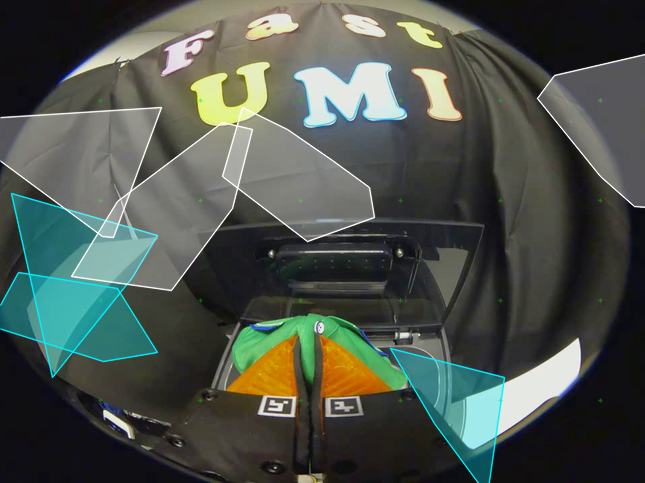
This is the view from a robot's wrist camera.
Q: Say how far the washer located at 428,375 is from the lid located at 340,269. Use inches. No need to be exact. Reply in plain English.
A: Best guess: 11 in.
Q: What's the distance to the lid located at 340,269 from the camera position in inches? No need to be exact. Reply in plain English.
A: Maybe 10 in.
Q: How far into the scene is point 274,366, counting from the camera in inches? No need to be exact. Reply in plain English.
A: About 4 in.
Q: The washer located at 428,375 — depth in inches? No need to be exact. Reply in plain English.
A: 11 in, roughly.
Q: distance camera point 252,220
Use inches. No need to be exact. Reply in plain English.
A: 34 in from the camera.
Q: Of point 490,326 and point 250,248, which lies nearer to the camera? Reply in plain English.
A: Point 250,248 is in front.
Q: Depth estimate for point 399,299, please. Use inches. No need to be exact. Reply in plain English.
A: I'd estimate 12 in.
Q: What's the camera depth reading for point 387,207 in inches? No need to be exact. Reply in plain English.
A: Approximately 32 in.
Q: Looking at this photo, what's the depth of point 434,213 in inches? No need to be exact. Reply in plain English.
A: Its depth is about 32 in.
